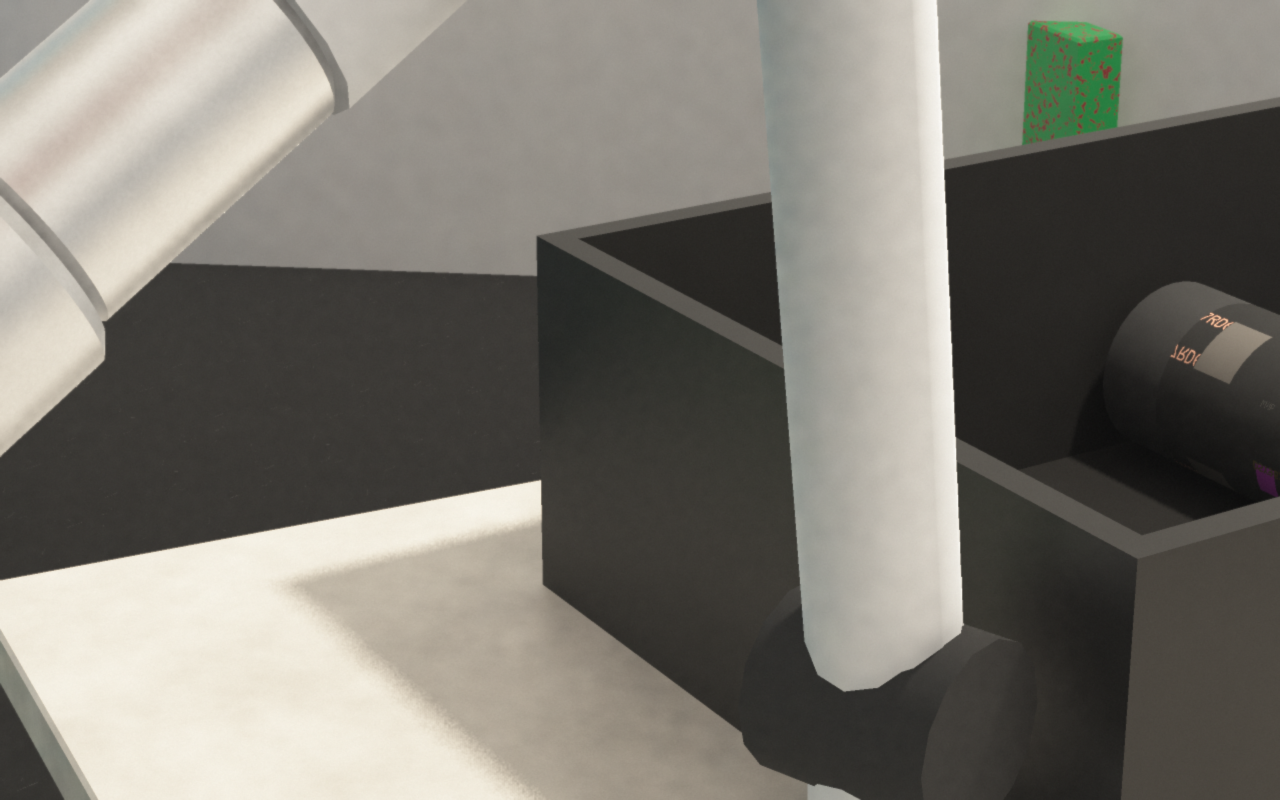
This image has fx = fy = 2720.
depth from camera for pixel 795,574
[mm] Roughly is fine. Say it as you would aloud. one thousand sixty-nine millimetres
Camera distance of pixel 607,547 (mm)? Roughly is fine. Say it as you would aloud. one thousand two hundred two millimetres
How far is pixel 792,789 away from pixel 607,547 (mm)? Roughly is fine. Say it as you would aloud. one hundred sixty-five millimetres
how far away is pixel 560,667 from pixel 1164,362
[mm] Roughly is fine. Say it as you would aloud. three hundred fifty-eight millimetres
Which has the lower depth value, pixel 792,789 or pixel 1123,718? pixel 1123,718
